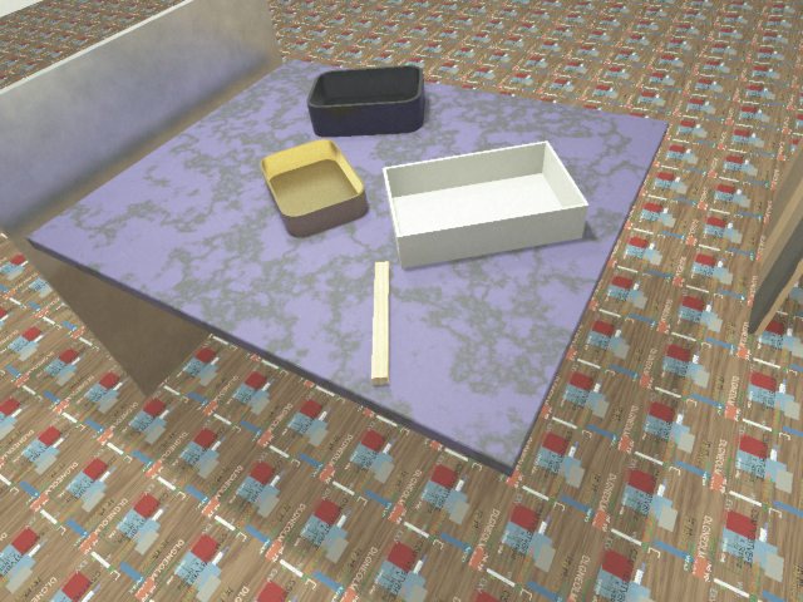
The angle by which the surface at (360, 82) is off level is 90 deg.
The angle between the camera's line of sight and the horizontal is 47 deg.
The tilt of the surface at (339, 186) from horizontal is 0 deg.
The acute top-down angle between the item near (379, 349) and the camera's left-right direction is 89 deg.
